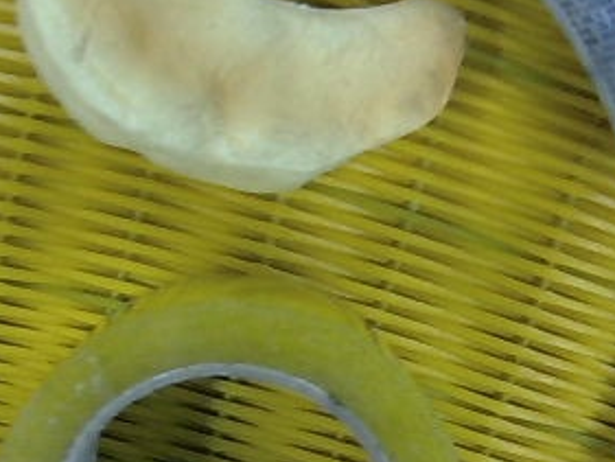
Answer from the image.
Camera distance of pixel (103,347)?
A: 0.120 meters
B: 0.220 meters
B
Camera distance of pixel (596,244)?
A: 0.277 meters
B: 1.159 meters
C: 0.567 meters
D: 2.370 meters
A
Measure how far pixel (103,347) and pixel (47,325) are from each other.
A: 0.053 meters
B: 0.025 meters
A
please estimate depth for pixel (226,395)
A: 0.555 meters
B: 1.117 meters
C: 0.276 meters
C
What's the depth to pixel (228,428)?
A: 0.437 meters
B: 0.690 meters
C: 0.277 meters
D: 1.089 meters
C
Could you estimate how far pixel (460,244) is from the camera?
A: 0.276 meters
B: 0.919 meters
C: 0.504 meters
D: 1.677 meters
A
I'd like to know the distance between pixel (226,395) and pixel (228,428). (Unit: metres)
0.009 meters
Give me the depth of pixel (412,344).
A: 0.279 meters
B: 0.559 meters
C: 0.139 meters
A
